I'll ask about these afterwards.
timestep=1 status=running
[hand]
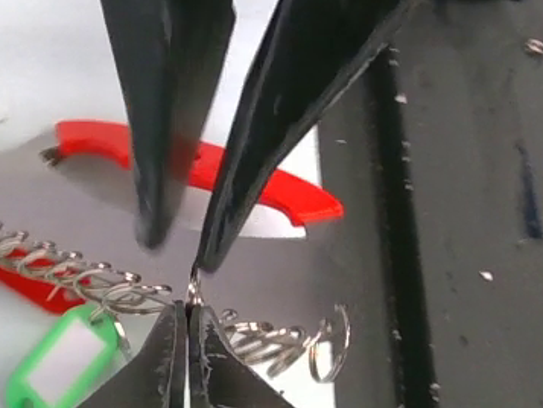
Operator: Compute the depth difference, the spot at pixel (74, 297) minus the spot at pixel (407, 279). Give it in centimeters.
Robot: -6.3 cm.
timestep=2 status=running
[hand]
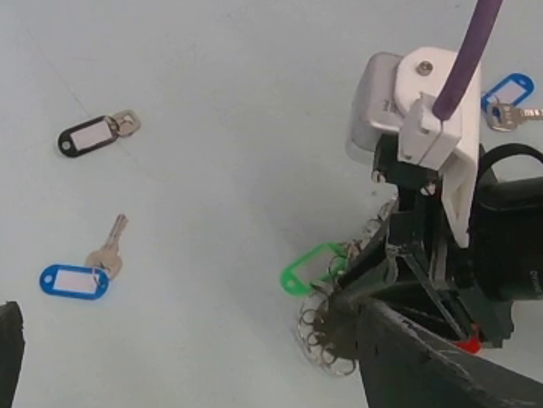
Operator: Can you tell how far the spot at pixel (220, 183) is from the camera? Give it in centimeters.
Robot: 43.6 cm.
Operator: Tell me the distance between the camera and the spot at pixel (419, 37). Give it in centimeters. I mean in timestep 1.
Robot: 31.4 cm.
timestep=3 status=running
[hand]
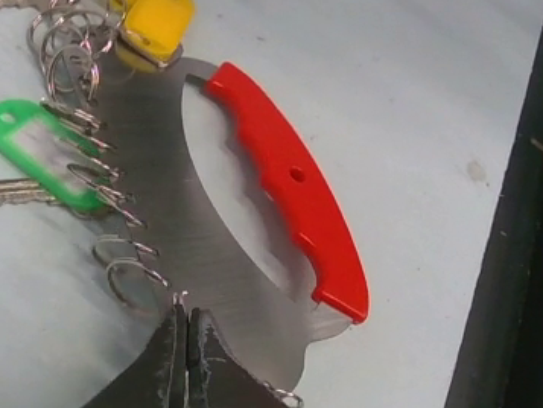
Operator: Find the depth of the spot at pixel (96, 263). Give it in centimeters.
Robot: 18.1 cm.
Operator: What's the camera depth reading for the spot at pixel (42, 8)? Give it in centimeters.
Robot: 22.0 cm.
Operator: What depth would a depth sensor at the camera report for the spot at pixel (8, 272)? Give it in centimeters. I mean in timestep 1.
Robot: 20.1 cm.
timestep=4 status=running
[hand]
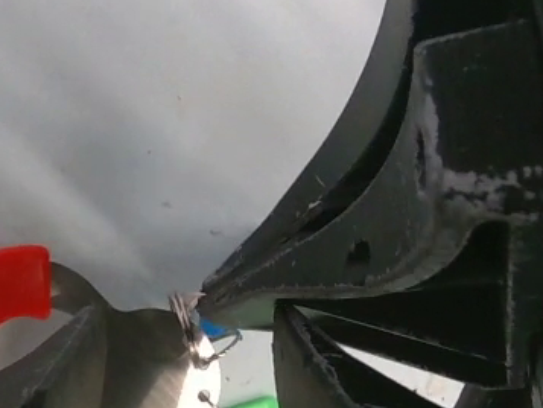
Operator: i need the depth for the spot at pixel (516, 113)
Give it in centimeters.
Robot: 6.9 cm.
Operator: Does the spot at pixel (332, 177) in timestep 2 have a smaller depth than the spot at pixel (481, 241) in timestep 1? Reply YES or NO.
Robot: NO.
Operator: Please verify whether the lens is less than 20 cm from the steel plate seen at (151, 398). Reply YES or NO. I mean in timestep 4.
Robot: YES.
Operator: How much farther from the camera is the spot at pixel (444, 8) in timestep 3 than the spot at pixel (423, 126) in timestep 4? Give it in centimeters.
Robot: 28.4 cm.
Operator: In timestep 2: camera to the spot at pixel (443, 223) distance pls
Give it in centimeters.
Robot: 27.9 cm.
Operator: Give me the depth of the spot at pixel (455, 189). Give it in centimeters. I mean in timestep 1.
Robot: 28.3 cm.
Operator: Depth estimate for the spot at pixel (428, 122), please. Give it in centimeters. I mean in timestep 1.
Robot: 29.4 cm.
